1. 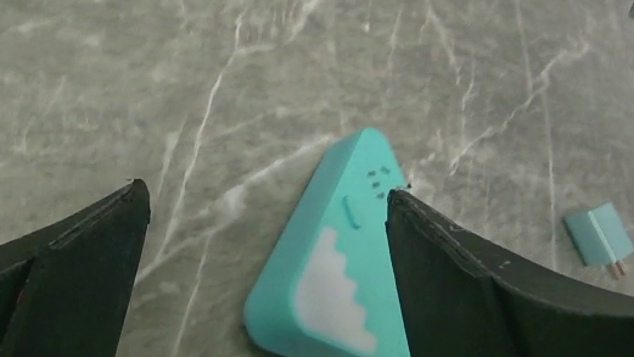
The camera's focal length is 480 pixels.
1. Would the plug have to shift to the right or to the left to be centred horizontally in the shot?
Left
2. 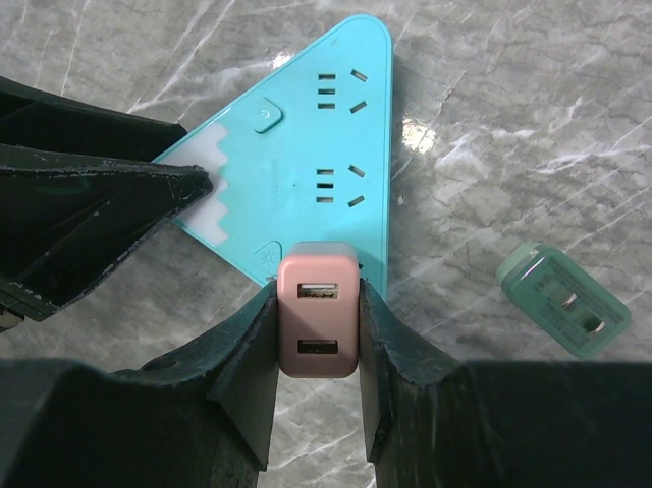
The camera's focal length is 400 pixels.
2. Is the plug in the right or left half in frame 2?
Right
